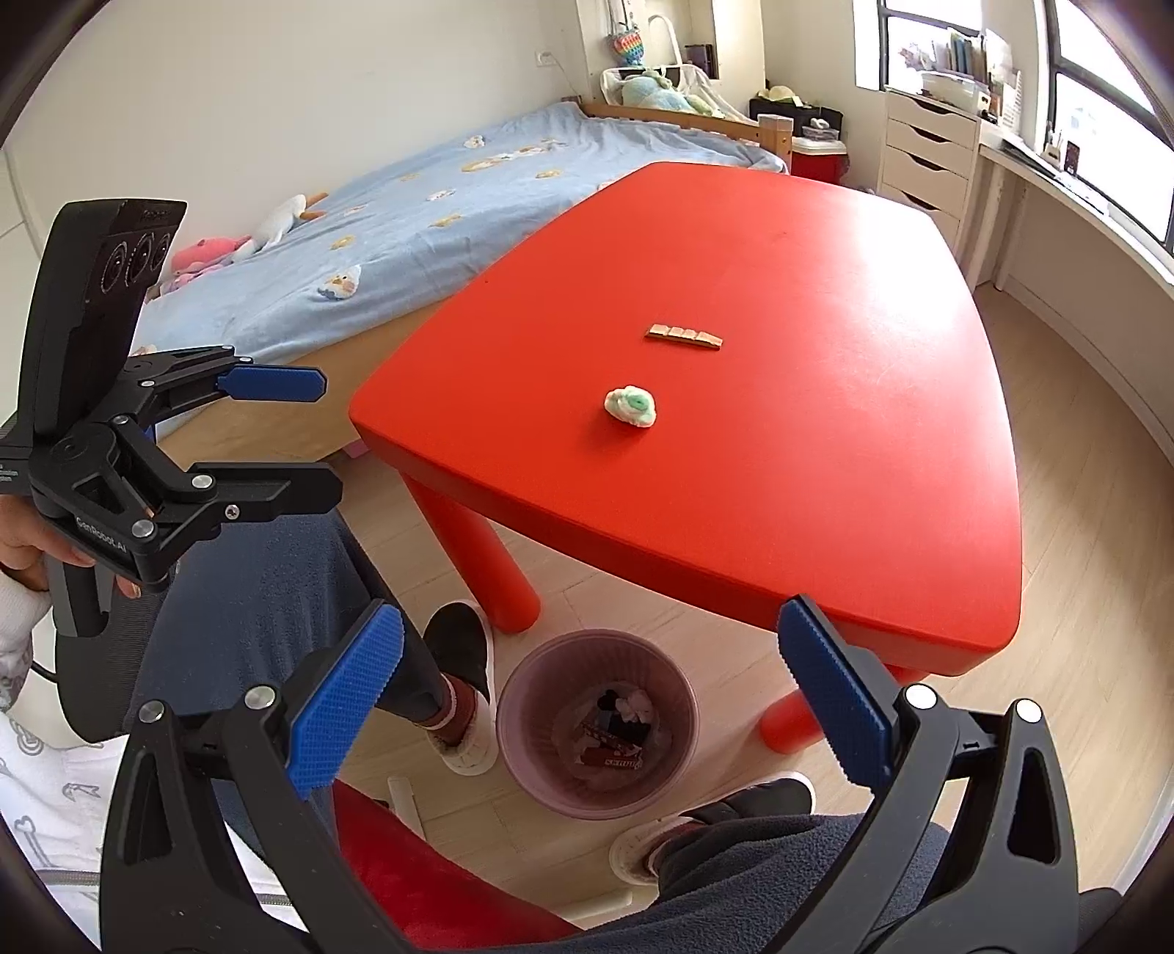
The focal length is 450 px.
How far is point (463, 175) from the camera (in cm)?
108.4
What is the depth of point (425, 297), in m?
0.705
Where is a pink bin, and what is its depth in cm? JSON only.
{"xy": [530, 762], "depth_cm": 43.7}
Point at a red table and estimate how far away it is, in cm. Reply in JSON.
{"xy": [845, 477], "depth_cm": 23.9}
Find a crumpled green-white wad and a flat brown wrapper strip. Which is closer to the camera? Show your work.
Crumpled green-white wad: pixel (628, 405), depth ≈ 27.4 cm
Flat brown wrapper strip: pixel (685, 337), depth ≈ 33.0 cm
Depths: 27.4 < 33.0
Answer: crumpled green-white wad
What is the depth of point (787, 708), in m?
0.478
